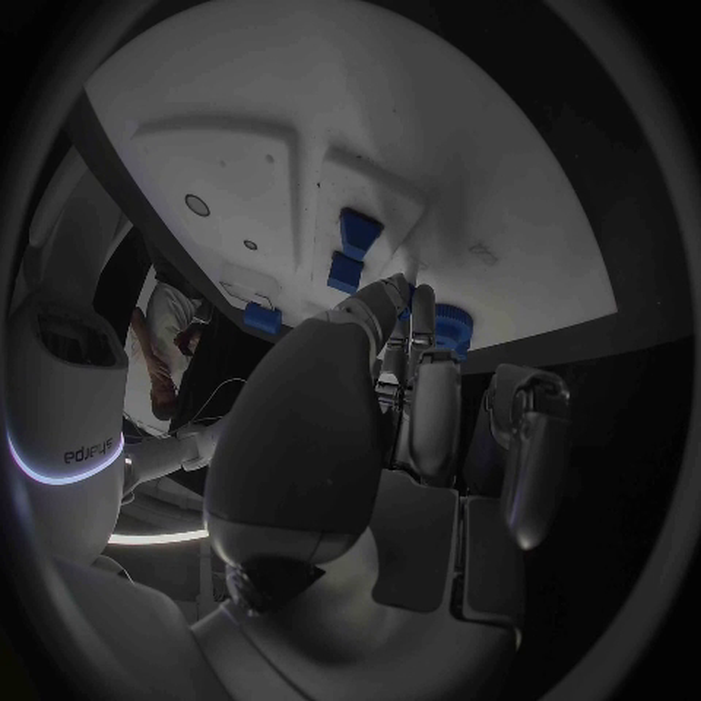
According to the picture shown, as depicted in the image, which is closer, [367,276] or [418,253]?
[418,253]

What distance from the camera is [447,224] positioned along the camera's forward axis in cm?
9.4

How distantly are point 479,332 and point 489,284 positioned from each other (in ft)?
0.25

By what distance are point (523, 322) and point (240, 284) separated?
29.5 cm

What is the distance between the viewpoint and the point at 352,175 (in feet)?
0.25

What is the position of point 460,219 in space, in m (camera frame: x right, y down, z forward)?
(0.056, -0.055, 0.087)

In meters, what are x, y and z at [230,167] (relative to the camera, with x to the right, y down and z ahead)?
(-0.067, -0.080, 0.078)

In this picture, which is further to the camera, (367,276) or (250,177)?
(367,276)

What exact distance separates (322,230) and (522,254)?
0.12 meters

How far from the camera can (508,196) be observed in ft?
0.21

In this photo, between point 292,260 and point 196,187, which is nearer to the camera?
point 196,187

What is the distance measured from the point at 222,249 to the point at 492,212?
0.705 ft

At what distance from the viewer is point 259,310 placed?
0.30m

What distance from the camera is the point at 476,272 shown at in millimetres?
116

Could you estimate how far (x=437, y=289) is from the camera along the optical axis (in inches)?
5.84

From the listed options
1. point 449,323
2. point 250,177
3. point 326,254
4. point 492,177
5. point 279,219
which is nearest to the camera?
point 492,177

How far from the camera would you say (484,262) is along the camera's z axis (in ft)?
0.35

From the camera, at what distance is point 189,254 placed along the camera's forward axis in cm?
22.2

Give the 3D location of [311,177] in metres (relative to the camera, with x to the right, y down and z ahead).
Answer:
(-0.023, -0.075, 0.090)

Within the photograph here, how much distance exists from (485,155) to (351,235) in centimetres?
6.9

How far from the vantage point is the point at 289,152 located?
0.233ft

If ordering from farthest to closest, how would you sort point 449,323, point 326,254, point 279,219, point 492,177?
point 449,323
point 326,254
point 279,219
point 492,177
